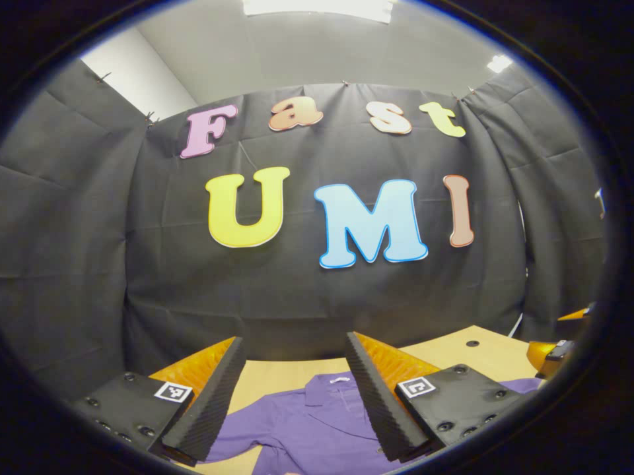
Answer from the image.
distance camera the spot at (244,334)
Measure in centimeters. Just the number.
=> 68.3
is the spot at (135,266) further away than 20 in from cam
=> yes
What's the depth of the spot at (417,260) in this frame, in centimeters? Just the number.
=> 70.9
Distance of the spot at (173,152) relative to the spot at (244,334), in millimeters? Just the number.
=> 1090
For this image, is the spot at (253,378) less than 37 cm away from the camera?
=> no
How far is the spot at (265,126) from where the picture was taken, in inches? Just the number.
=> 34.3
